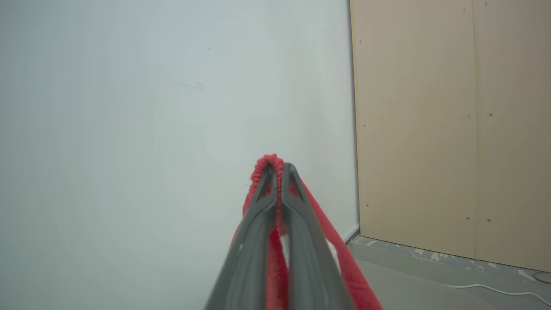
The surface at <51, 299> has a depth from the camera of 265 millimeters.
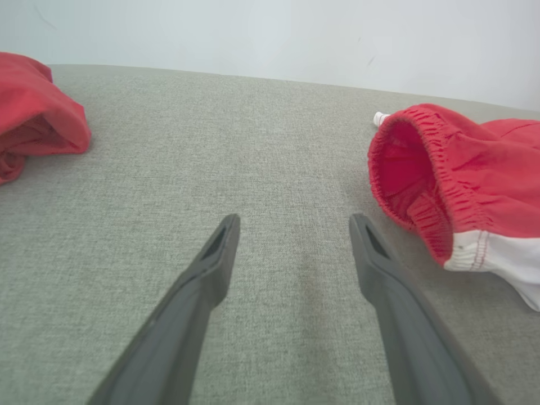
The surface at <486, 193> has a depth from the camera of 131 millimeters.
